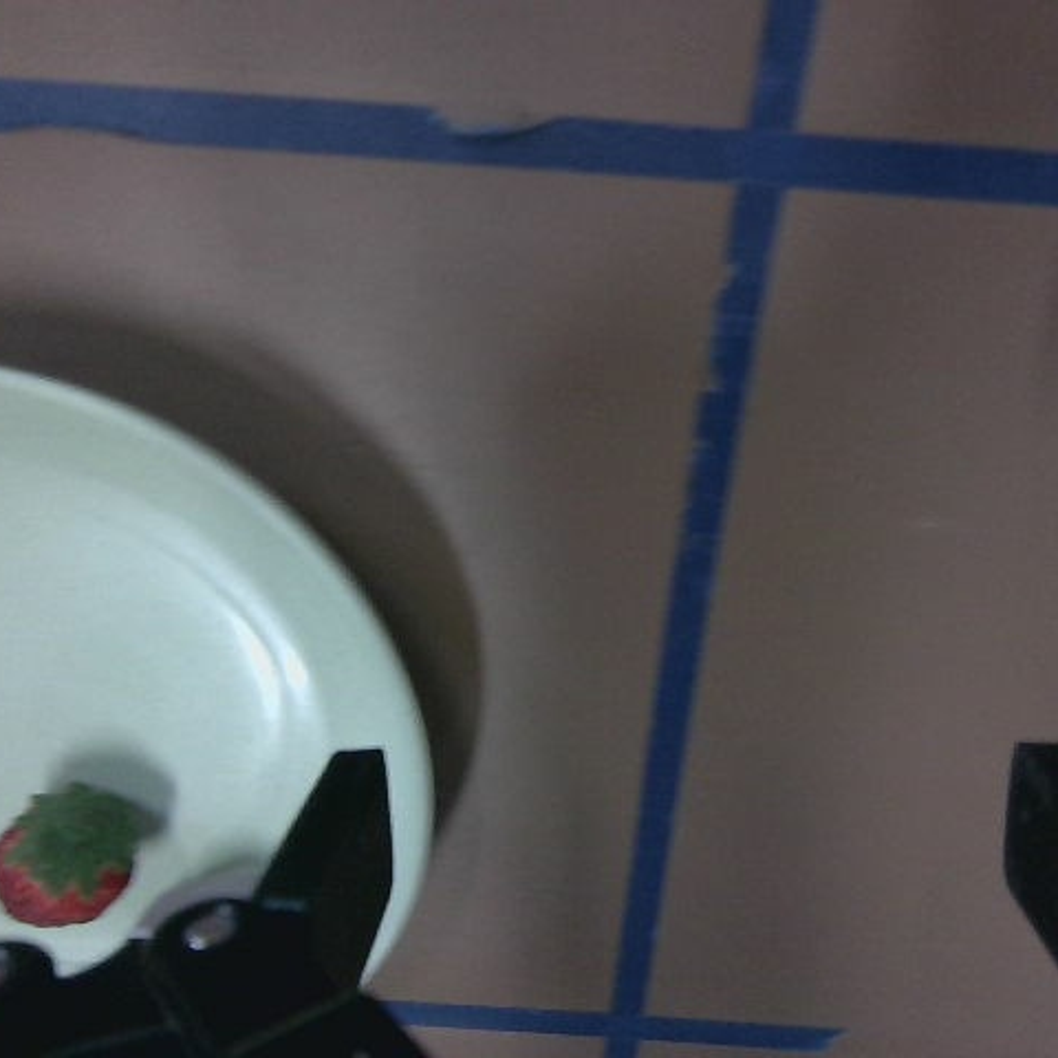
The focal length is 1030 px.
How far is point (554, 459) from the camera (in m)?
0.221
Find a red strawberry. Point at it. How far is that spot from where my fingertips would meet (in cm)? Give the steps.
Where the fingertips would meet: at (696, 775), depth ≈ 15.9 cm
Red strawberry: at (62, 860), depth ≈ 23.7 cm
Ahead = object depth − fingertip depth = 23.7 − 15.9 = 7.8 cm
Right of the fingertips ≈ -14.0 cm
Down from the fingertips ≈ 3.9 cm
Straight-line distance = √(ahead² + right² + down²) = √(7.8² + (-14.0)² + 3.9²) = 16.5 cm
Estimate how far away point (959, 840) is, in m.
0.263
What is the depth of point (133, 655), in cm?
23.7
